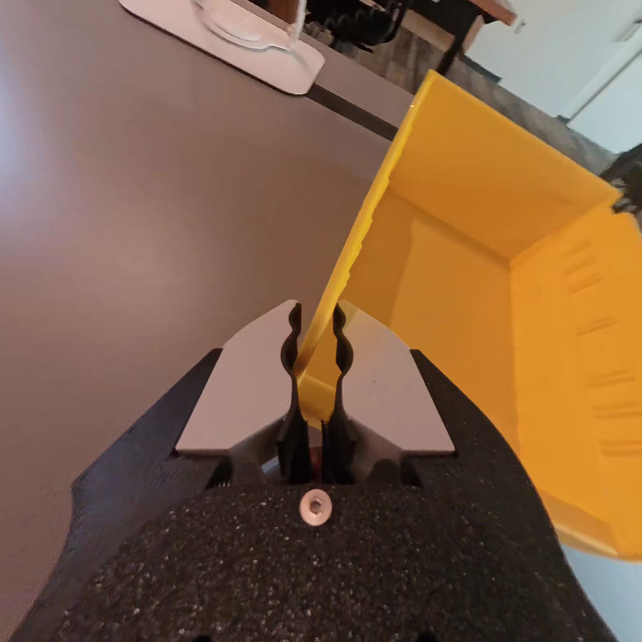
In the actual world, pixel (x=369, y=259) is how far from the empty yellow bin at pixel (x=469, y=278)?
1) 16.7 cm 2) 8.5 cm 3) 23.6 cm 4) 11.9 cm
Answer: 4
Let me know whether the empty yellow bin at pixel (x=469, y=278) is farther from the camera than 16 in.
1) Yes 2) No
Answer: 2
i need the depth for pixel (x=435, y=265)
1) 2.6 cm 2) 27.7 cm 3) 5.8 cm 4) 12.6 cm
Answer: 2
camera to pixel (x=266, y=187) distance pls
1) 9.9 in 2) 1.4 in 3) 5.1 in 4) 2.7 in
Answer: 1
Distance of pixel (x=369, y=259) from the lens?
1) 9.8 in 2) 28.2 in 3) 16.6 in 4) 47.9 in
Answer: 1
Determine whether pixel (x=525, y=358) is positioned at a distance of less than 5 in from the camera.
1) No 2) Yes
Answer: 1
